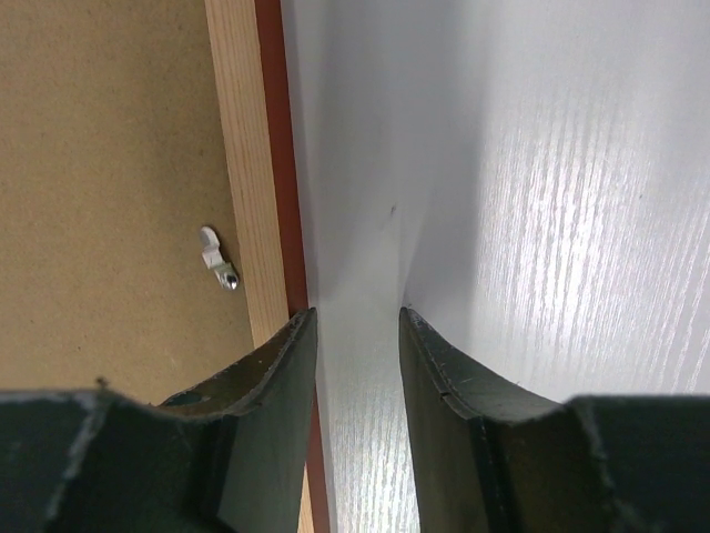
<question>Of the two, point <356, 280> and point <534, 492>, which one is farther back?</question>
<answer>Point <356, 280>.</answer>
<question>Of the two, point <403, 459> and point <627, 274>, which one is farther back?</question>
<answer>Point <403, 459>.</answer>
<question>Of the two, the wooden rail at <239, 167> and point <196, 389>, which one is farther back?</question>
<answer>The wooden rail at <239, 167>.</answer>
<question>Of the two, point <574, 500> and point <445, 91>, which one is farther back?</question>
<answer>Point <445, 91>.</answer>
